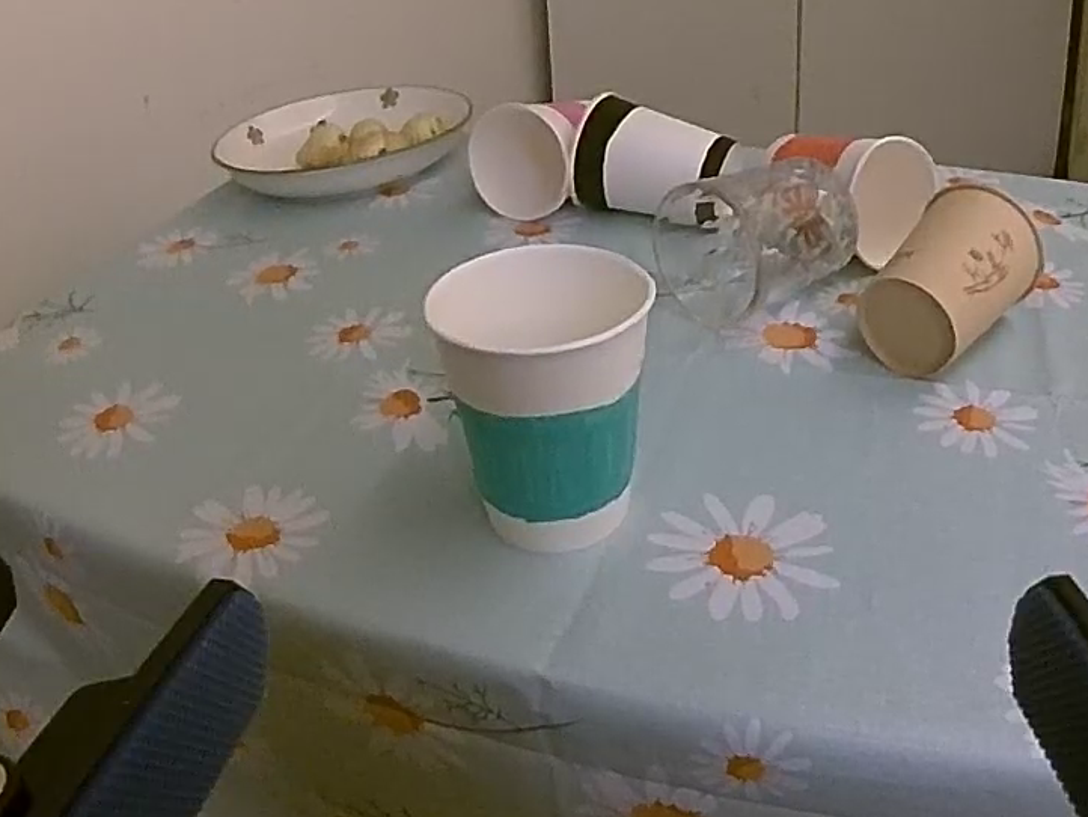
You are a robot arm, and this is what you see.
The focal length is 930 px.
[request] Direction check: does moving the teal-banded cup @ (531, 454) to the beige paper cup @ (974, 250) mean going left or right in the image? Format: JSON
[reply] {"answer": "right"}
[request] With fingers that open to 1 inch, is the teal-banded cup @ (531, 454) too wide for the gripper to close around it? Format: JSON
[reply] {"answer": true}
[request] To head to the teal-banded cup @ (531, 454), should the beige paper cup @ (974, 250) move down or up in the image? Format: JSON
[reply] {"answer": "down"}
